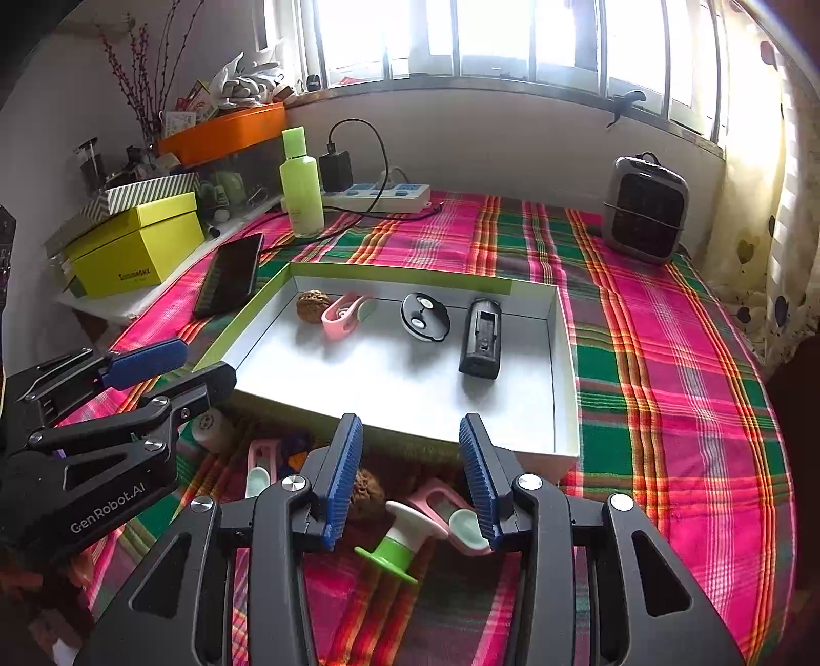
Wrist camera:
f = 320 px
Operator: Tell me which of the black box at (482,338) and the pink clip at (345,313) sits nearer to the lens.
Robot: the black box
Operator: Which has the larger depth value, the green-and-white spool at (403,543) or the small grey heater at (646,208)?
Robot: the small grey heater
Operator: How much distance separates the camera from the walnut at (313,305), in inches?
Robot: approximately 9.8 in
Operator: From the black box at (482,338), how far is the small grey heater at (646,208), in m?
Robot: approximately 0.310 m
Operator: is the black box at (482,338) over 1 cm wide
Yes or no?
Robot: yes
